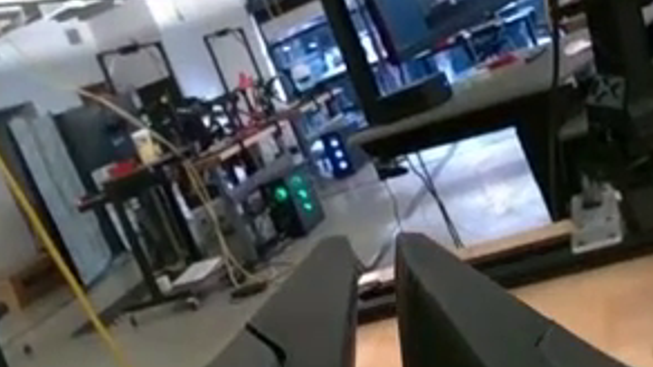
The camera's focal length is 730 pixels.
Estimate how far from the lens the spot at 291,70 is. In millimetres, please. About 5353 millimetres from the camera.
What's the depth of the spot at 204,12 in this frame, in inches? It's roughly 213.9 inches from the lens.
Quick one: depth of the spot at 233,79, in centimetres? The depth is 541.1 centimetres.
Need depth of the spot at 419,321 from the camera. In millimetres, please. It's about 93 millimetres away.
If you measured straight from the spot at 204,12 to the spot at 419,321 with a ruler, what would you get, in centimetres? I get 558.3 centimetres.
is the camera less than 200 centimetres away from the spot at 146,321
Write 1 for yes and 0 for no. 0
